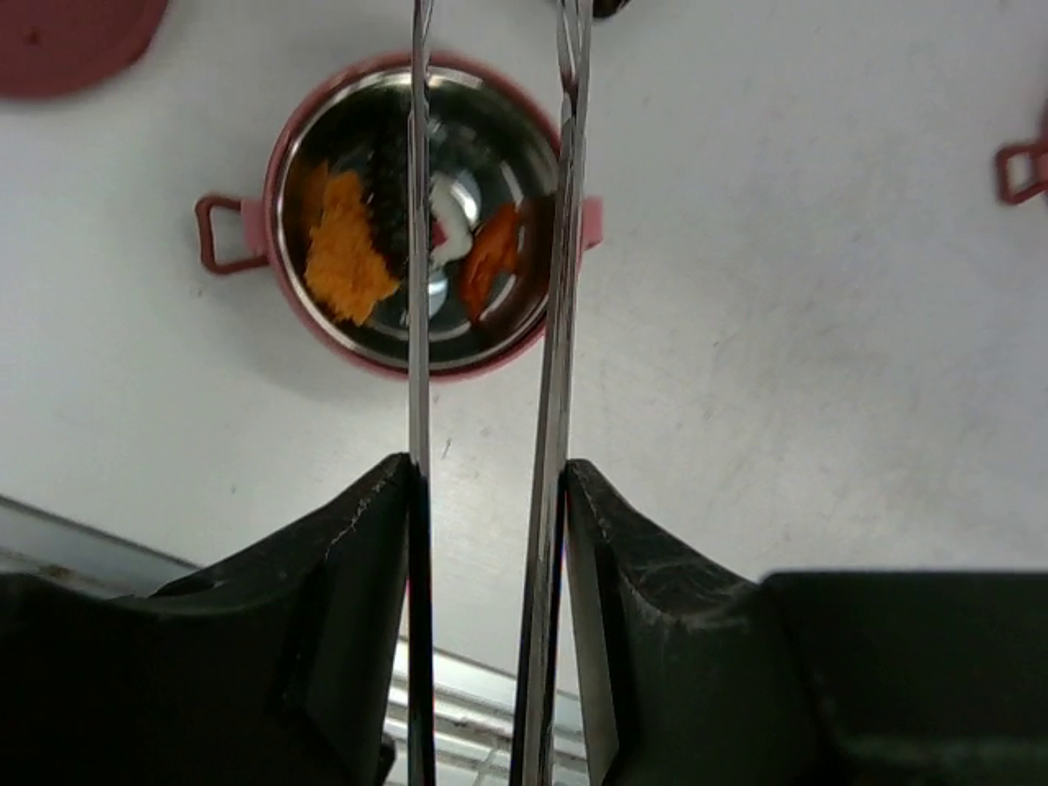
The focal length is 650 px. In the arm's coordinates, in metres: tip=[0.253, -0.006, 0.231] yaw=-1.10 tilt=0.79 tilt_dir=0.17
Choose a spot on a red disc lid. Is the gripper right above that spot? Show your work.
Red disc lid: pixel (59, 45)
Going straight down, the gripper lands at: (394, 378)
Gap right in the image ≈ -0.147 m
Gap up in the image ≈ 0.158 m
Image right, in the arm's axes = (cos(yaw), sin(yaw)) = (cos(-1.10), sin(-1.10)) = (0.454, -0.891)
Image up, in the arm's axes = (-sin(yaw), cos(yaw)) = (0.891, 0.454)
Move = gap right · image right + gap up · image up = -0.147 · (0.454, -0.891) + 0.158 · (0.891, 0.454) = (0.074, 0.203) m
Target = tip + move = (0.253, -0.006) + (0.074, 0.203) = (0.327, 0.197) m
Distance to move = √(0.074² + 0.203²) = 0.216 m
Lined up (within 0.02 m)? 0.216 ≥ 0.02, so no
